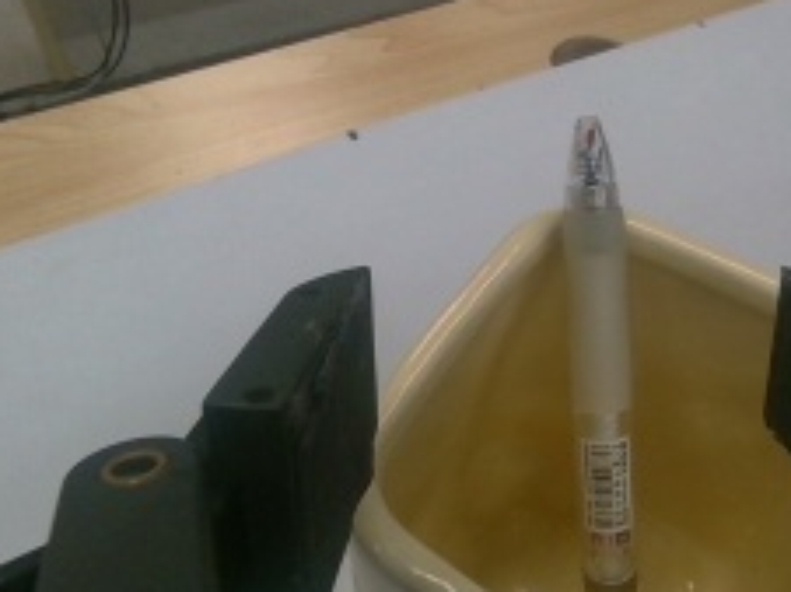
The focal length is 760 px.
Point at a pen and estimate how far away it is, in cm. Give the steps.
Location: (593, 201)
Opposite edges: (571, 395), (627, 393)
Span in the image = sqrt((627 - 571)^2 + (395 - 393)^2) = 56 px
Physical span ≈ 1.0 cm
Distance = focal length * physical span / span in the image = 760 * 1.0 / 56 = 13.6 cm
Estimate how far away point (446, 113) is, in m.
0.336
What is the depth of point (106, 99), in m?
0.356
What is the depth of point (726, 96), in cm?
36.4
